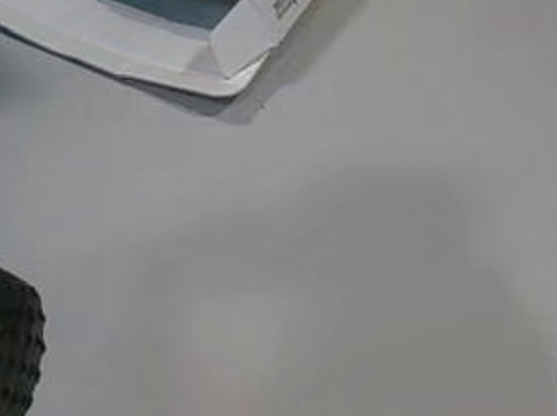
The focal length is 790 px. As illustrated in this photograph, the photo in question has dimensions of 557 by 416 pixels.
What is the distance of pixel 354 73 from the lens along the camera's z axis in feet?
0.884

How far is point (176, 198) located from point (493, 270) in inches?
3.45

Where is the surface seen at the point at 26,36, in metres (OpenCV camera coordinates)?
(-0.080, -0.055, 0.251)

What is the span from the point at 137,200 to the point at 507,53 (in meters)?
0.157

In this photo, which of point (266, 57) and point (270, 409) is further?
point (266, 57)

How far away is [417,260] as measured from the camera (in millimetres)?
212

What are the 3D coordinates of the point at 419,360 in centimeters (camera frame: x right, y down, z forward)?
(3.4, 3.7, 19.0)

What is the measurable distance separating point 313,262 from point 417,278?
28 millimetres

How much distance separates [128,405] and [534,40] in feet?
0.708

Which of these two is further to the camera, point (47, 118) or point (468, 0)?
point (468, 0)

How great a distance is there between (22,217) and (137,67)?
0.069 meters

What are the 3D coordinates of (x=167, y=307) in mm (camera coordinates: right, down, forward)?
(-27, 24, 188)

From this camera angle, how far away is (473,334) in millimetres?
198

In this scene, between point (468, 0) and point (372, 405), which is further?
point (468, 0)

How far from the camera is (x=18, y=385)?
8.8 centimetres

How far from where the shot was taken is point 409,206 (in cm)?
22.7

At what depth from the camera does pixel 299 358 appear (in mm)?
184

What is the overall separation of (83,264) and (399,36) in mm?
155

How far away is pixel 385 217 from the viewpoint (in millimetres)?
223

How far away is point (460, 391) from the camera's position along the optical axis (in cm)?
18.5

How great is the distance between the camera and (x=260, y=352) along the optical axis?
0.602 feet
